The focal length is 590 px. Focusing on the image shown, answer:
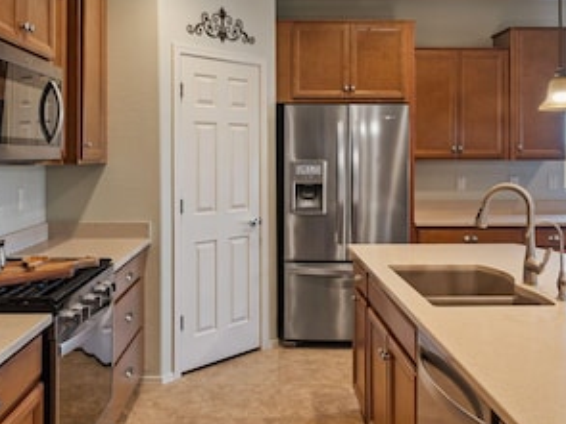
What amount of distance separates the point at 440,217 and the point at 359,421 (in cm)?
188

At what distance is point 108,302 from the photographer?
2.40 metres

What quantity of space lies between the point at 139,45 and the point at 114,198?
94 centimetres

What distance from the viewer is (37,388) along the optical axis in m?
1.77

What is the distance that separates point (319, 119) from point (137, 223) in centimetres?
147

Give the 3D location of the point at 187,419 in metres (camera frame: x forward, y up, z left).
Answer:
(3.15, -1.05, 0.50)

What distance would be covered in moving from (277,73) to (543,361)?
10.5 ft

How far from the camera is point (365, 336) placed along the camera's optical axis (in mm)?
2876

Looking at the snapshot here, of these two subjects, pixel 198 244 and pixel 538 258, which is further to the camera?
pixel 198 244

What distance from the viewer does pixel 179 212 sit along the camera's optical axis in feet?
11.9

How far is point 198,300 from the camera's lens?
378cm

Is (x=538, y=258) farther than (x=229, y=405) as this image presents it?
No

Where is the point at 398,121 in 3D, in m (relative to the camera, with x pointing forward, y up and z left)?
(4.17, 0.66, -0.82)

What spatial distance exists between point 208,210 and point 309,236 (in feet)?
2.70

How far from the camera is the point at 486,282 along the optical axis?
260 cm

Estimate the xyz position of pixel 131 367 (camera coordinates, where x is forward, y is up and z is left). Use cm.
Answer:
(314, -80, 80)

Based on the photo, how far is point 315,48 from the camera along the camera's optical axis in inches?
168

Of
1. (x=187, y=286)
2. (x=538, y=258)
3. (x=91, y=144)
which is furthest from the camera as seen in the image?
(x=187, y=286)

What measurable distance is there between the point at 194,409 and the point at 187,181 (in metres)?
1.31

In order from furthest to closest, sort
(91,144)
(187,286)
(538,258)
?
(187,286) → (91,144) → (538,258)

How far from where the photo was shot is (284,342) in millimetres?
4350

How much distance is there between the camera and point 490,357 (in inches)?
57.3

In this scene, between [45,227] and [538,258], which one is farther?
[45,227]
